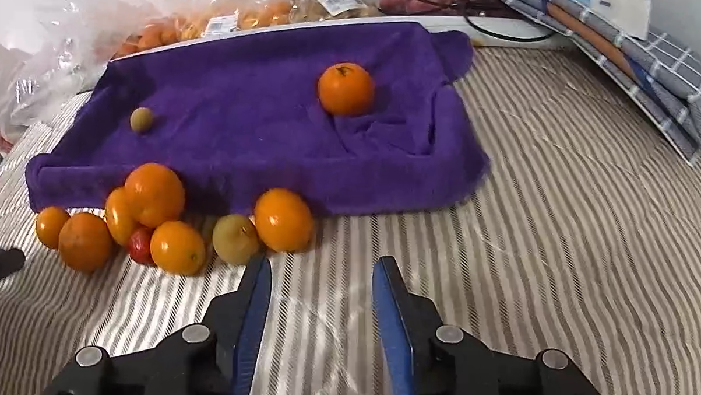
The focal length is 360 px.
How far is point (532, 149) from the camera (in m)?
0.229
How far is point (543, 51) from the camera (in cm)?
33.2
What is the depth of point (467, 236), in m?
0.189
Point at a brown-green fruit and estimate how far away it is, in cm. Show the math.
Position in the image: (236, 242)
Edges: (218, 256), (251, 221)
Apparent size = √((251 − 218)² + (256 − 221)²) = 48 px
Physical size ≈ 2.7 cm
Distance = focal length × physical size ÷ apparent size = 360 × 2.7 ÷ 48 = 20.3 cm
